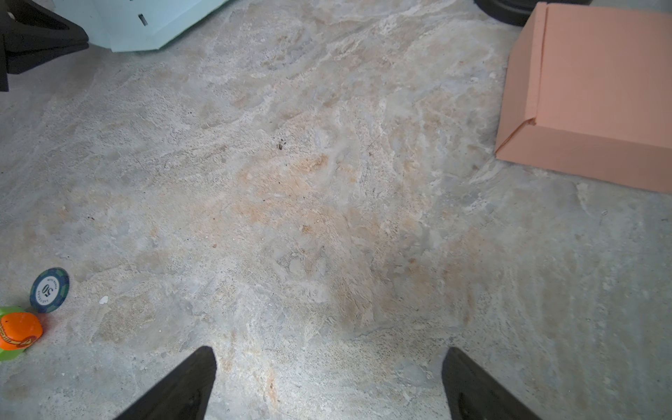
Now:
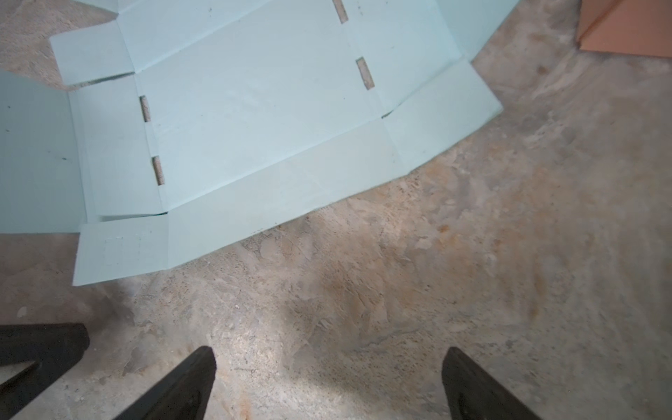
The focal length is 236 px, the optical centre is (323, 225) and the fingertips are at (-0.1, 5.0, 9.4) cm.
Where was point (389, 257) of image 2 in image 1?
[376, 277]
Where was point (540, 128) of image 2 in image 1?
[473, 203]
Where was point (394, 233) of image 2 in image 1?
[380, 262]
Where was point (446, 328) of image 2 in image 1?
[411, 327]
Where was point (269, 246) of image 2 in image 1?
[296, 264]
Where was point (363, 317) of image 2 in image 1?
[357, 317]
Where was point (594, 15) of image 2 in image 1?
[504, 138]
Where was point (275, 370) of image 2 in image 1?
[294, 351]
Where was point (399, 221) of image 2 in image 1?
[384, 254]
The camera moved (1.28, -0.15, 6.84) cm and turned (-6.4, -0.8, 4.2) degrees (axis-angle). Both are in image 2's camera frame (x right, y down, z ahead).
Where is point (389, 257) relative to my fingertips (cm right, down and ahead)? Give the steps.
Match in image 1: (376, 277)
Lens distortion: small, but non-square pixels can throw off triangulation
Depth ≈ 12.9 cm
Right of the camera = (x - centre x) × depth / focal length = (389 - 323) × 12.9 / 236 = 3.6 cm
Down from the camera = (y - centre y) × depth / focal length = (257 - 225) × 12.9 / 236 = 1.7 cm
Offset = (right, down, depth) - fingertips = (3.6, 1.7, 12.9) - (-0.1, 5.0, 9.4) = (3.7, -3.3, 3.5) cm
Is that point where the fingertips would close? no
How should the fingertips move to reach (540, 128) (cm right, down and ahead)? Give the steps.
Match in image 1: (473, 203)
Lens distortion: small
With the camera's turn undone = (473, 203) rotated by (6.4, 0.8, -4.2) degrees = (478, 164)
Shift in x = 478 - 540 = -62 px
Pixels from centre = 478 - 323 = 155 px
Depth = (focal length × move right - pixels from centre × move ahead) / shift = (236 × 1.28 - 155 × 6.84) / (-62) = (302.08 - 1060.2) / (-62) = -758.12 / (-62) = 12.2 cm
Right of the camera ≈ 11.2 cm
Down from the camera ≈ -4.7 cm
Offset = (right, down, depth) - fingertips = (11.2, -4.7, 12.2) - (-0.1, 5.0, 9.4) = (11.3, -9.7, 2.8) cm
Is that point where the fingertips would close? no
